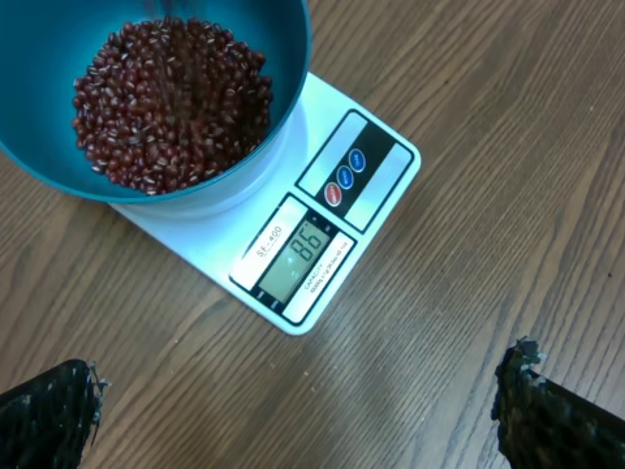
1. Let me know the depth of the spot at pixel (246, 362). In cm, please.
approx. 27.3 cm
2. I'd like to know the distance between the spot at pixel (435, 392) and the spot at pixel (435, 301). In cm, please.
approx. 5.9 cm
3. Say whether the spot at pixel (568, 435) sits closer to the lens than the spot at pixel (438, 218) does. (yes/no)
yes
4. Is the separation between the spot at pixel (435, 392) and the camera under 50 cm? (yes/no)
yes
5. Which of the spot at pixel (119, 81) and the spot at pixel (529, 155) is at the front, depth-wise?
the spot at pixel (119, 81)
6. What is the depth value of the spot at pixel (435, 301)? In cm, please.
approx. 28.7 cm
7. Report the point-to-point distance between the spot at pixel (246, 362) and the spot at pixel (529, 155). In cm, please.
approx. 24.8 cm
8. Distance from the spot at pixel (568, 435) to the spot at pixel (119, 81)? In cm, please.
approx. 27.1 cm
